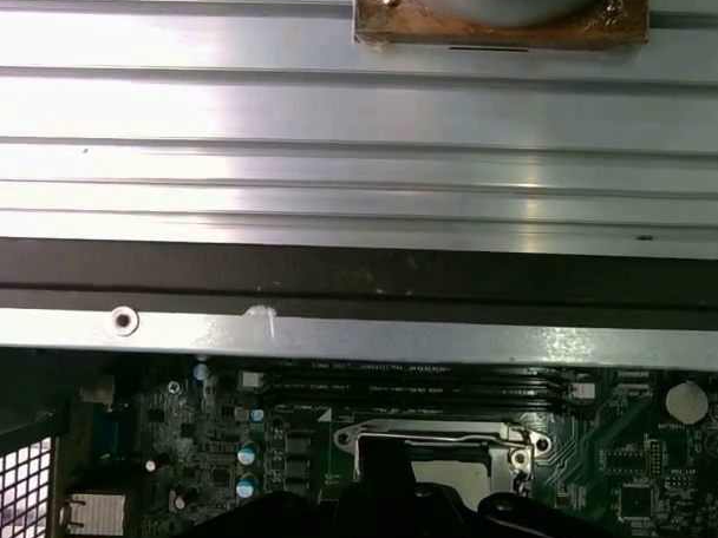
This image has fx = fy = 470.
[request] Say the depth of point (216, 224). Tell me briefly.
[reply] The estimated depth of point (216, 224) from the camera is 25.7 centimeters.
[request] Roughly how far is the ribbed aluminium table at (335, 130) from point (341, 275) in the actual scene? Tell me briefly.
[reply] Going straight from the ribbed aluminium table at (335, 130) to point (341, 275) covers 19.6 centimeters.
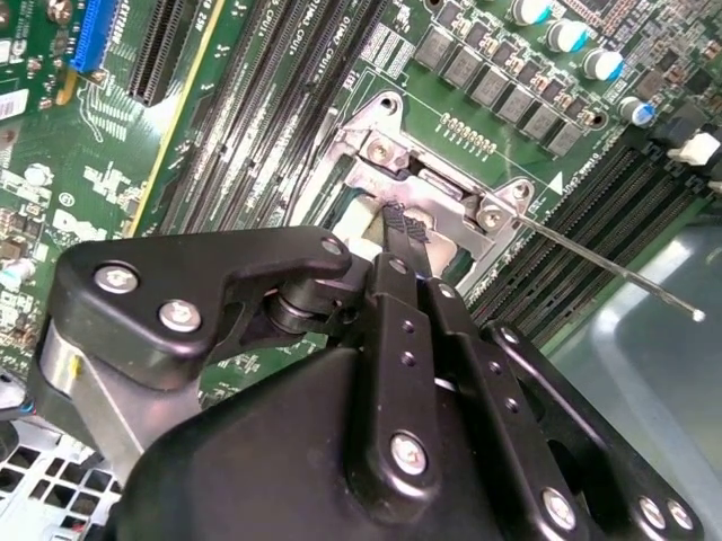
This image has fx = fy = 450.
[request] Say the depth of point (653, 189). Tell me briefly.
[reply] The estimated depth of point (653, 189) from the camera is 15.4 centimeters.
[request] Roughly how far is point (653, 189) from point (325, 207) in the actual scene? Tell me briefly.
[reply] Going straight from point (653, 189) to point (325, 207) covers 11.5 centimeters.
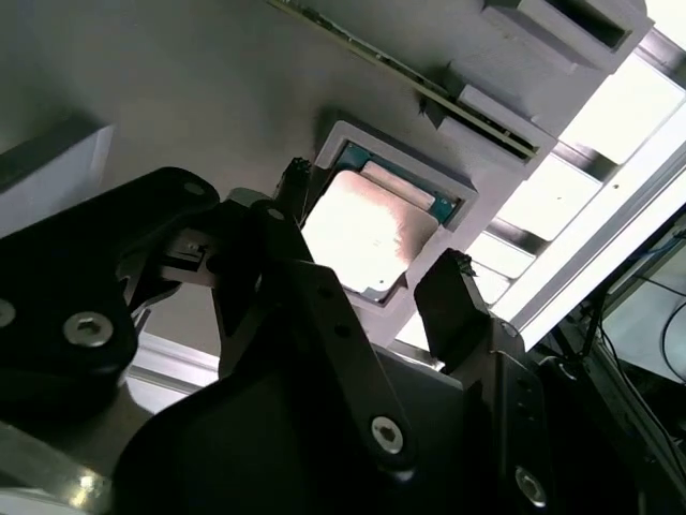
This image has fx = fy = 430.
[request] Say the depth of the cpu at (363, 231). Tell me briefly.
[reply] The estimated depth of the cpu at (363, 231) from the camera is 15.4 centimeters.
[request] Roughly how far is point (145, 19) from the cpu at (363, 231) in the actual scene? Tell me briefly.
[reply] Going straight from point (145, 19) to the cpu at (363, 231) covers 9.7 centimeters.
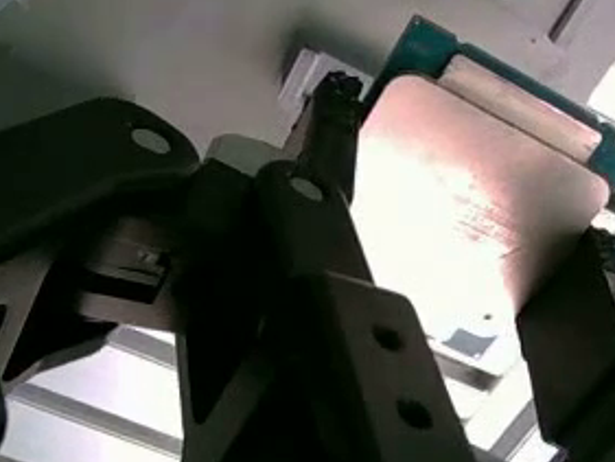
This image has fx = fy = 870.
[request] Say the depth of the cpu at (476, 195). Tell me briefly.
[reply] The estimated depth of the cpu at (476, 195) from the camera is 14.5 centimeters.
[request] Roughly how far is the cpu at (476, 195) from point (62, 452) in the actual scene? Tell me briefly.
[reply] Going straight from the cpu at (476, 195) to point (62, 452) covers 23.4 centimeters.
